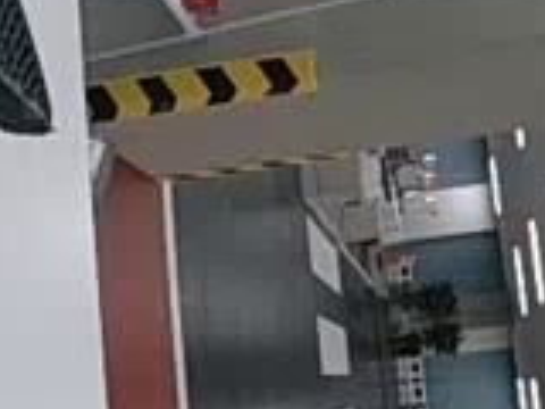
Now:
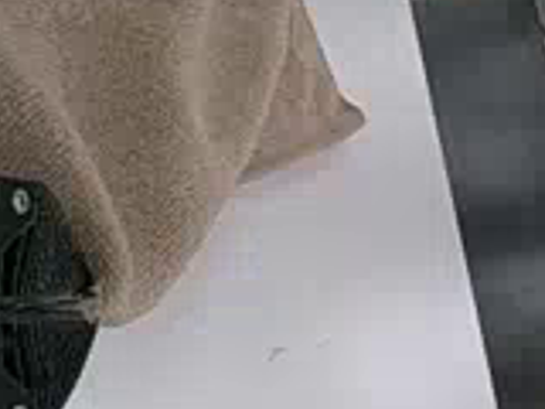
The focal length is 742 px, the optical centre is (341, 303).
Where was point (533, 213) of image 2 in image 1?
[276, 385]
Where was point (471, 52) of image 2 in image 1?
[233, 228]
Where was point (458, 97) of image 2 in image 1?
[213, 272]
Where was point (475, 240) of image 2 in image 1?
out of view
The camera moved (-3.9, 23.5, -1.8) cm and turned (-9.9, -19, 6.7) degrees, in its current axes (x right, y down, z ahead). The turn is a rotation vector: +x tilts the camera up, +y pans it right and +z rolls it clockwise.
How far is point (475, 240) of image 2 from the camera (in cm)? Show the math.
Match in image 1: out of view, so can't triangulate
Depth ≈ 352.8 cm
